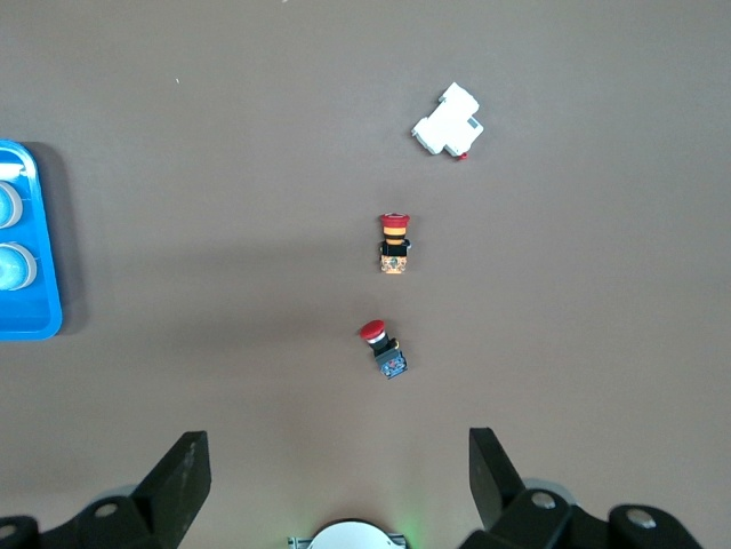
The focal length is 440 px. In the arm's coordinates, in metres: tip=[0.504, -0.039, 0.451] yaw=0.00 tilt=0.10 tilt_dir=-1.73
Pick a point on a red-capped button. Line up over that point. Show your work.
Red-capped button: at (374, 328)
Spot straight below the gripper: (361, 250)
Offset right in the image ≈ 0.016 m
Offset up in the image ≈ -0.105 m
Image right, in the arm's axes = (cos(yaw), sin(yaw)) = (cos(0.00), sin(0.00)) = (1.000, 0.000)
Image up, in the arm's axes = (-sin(yaw), cos(yaw)) = (0.000, 1.000)
Move = offset right × image right + offset up × image up = 0.016 × (1.000, 0.000) + (-0.105) × (0.000, 1.000) = (0.016, -0.105) m
Goal = tip + move = (0.504, -0.039) + (0.016, -0.105) = (0.520, -0.144) m
Distance to move = √(0.016² + (-0.105)²) = 0.106 m
Lined up to begin with (within 0.02 m)? 0.106 ≥ 0.02, so no
